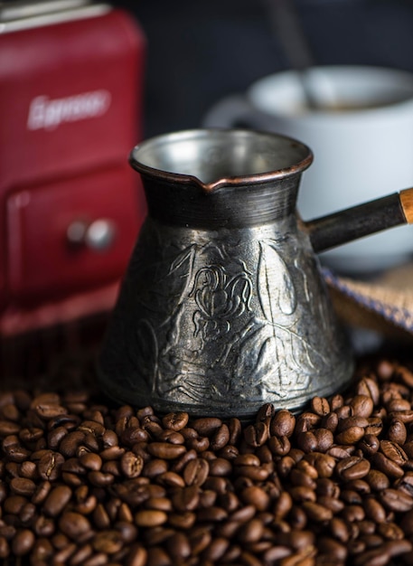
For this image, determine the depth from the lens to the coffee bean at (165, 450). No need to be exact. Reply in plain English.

The coffee bean at (165, 450) appears at a camera distance of 39 cm.

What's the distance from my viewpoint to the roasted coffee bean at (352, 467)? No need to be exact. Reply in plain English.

The camera sees the roasted coffee bean at (352, 467) at a depth of 38 cm.

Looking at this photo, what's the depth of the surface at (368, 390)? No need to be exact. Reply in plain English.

The camera depth at the surface at (368, 390) is 42 cm.

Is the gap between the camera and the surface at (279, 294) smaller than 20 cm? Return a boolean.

False

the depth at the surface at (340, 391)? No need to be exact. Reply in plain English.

The surface at (340, 391) sits 42 cm from the camera.

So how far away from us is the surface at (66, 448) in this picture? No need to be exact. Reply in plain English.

The camera is separated from the surface at (66, 448) by 40 cm.

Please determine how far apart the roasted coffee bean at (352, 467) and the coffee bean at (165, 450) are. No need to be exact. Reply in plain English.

A string stretched from the roasted coffee bean at (352, 467) to the coffee bean at (165, 450) would measure 5 cm.

